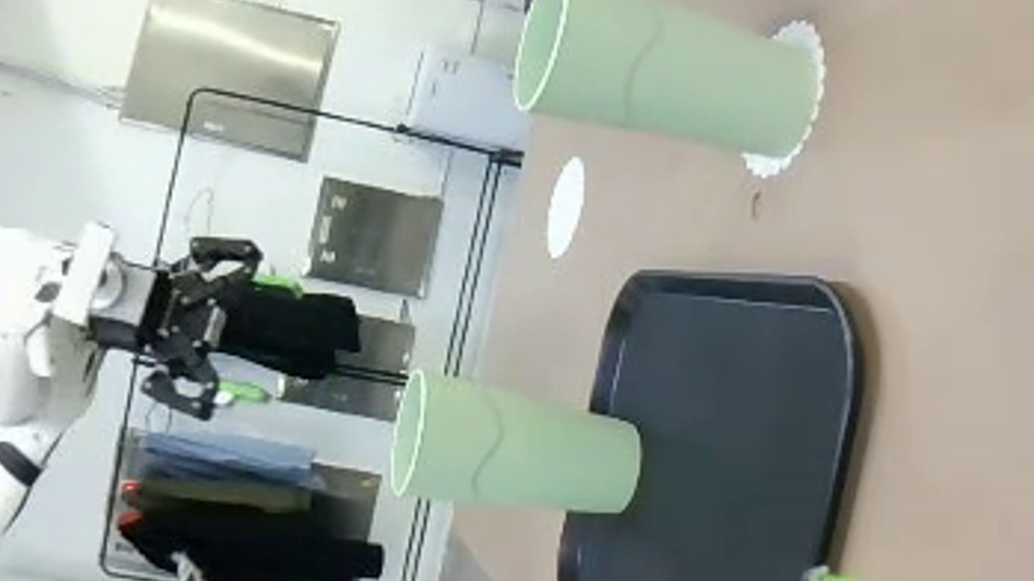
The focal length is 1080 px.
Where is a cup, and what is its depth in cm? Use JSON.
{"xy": [466, 440], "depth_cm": 67.9}
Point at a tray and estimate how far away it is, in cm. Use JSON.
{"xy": [730, 372], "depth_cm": 61.7}
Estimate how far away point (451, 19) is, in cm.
435.0
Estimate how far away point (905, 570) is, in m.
0.427
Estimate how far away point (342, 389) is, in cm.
431.0
